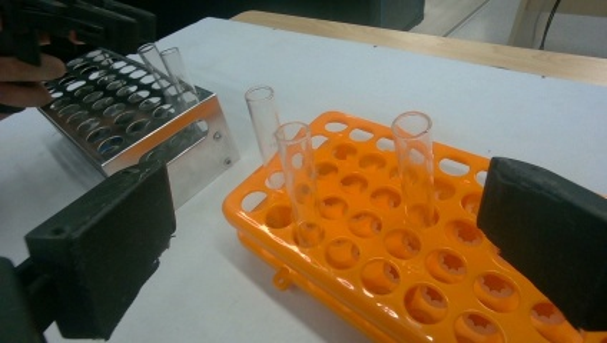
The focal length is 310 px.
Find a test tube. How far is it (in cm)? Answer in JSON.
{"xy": [411, 125], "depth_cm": 12.6}
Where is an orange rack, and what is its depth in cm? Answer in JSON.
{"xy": [423, 286], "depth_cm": 14.5}
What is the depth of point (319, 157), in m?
0.215
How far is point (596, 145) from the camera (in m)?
0.246
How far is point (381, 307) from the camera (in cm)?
14.0
